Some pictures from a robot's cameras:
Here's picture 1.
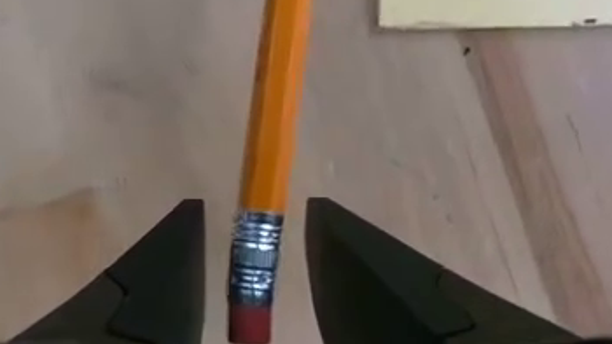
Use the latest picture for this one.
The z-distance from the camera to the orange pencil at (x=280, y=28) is 9.4 cm.
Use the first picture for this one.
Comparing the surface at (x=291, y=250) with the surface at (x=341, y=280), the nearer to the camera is the surface at (x=341, y=280).
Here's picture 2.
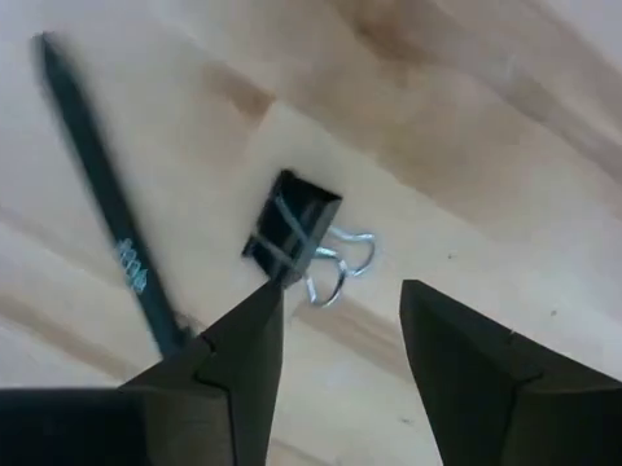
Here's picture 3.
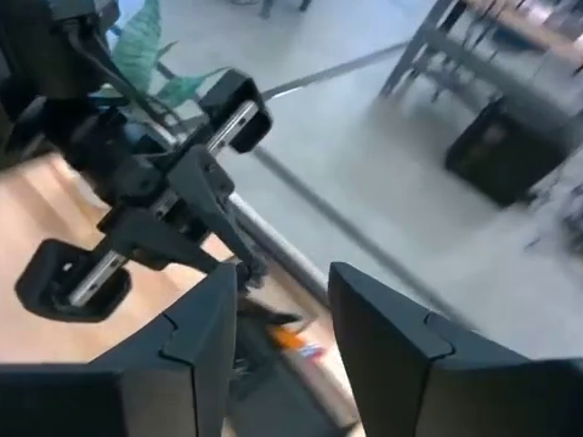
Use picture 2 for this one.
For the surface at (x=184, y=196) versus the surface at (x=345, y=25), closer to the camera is the surface at (x=345, y=25).
